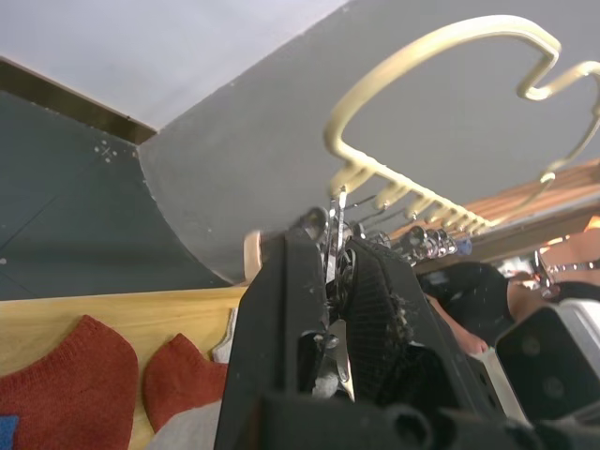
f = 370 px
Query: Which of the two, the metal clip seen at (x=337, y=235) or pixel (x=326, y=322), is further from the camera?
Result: metal clip seen at (x=337, y=235)
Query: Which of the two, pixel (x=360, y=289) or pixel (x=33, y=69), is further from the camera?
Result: pixel (x=33, y=69)
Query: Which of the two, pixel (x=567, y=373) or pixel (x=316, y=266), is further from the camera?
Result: pixel (x=567, y=373)
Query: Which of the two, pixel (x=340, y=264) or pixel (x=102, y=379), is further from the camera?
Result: pixel (x=102, y=379)
